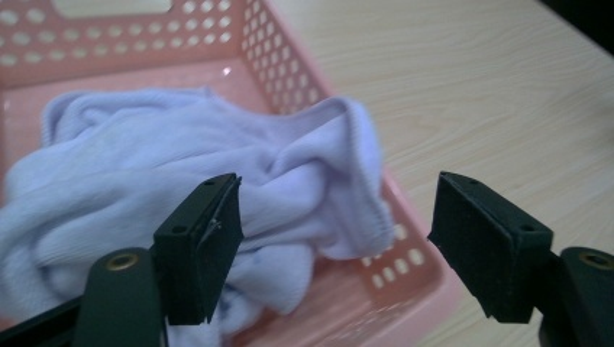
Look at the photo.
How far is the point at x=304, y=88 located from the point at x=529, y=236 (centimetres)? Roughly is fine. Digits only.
19
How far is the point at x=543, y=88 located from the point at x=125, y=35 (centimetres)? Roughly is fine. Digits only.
49
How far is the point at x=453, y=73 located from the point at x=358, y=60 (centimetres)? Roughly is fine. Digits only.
13
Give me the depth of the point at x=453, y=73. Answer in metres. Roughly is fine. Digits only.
0.39
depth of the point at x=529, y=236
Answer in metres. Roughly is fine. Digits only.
0.06
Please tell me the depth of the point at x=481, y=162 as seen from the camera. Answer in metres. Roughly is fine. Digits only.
0.32
